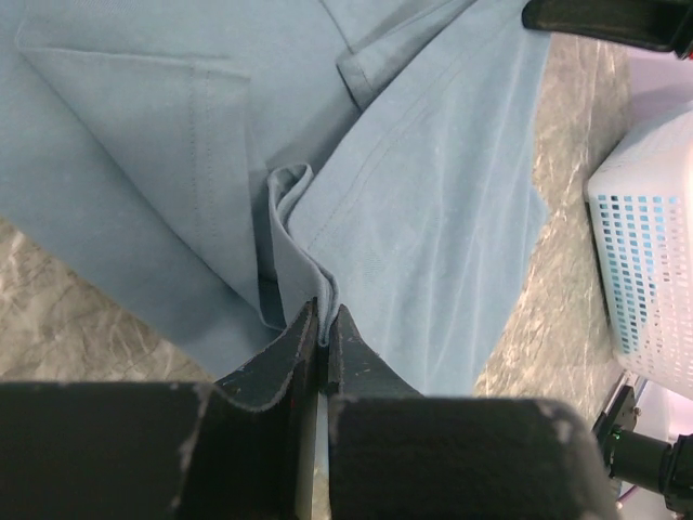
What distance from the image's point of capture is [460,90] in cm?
25.1

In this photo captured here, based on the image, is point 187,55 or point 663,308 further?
point 663,308

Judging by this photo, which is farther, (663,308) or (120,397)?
(663,308)

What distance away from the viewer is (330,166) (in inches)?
7.79

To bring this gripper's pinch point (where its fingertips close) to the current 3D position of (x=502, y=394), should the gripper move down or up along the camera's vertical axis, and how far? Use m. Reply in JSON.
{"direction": "down", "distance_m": 0.101}

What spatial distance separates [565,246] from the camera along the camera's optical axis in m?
0.452

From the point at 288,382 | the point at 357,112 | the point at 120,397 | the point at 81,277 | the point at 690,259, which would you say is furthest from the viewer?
the point at 690,259

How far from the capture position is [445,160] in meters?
0.253

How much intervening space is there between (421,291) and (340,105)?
11.4cm

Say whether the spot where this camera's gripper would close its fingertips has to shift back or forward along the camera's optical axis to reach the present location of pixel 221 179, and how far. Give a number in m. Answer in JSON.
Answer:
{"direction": "forward", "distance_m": 0.031}

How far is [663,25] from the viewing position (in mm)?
222

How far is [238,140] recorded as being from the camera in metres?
0.182

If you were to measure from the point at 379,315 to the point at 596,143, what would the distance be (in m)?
0.425

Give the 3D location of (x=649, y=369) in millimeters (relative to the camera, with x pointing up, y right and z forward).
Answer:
(-135, 384, 529)

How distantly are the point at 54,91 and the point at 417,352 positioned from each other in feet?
0.684

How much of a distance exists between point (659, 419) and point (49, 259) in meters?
0.945

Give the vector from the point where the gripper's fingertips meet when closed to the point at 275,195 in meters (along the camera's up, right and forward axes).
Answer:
(0.047, -0.024, 0.034)

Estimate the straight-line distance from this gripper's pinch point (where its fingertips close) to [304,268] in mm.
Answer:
22

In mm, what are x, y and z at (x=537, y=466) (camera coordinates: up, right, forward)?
(-15, 14, 30)

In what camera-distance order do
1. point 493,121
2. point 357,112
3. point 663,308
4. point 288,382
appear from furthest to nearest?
point 663,308 > point 493,121 > point 357,112 > point 288,382

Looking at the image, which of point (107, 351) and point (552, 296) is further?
point (552, 296)

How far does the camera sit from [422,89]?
236 millimetres

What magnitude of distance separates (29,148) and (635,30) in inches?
11.55

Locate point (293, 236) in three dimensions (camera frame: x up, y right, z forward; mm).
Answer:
(11, -22, 183)

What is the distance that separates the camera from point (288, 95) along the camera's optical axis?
0.691 feet

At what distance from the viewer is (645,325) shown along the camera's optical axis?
495 mm

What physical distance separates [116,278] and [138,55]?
0.087 m
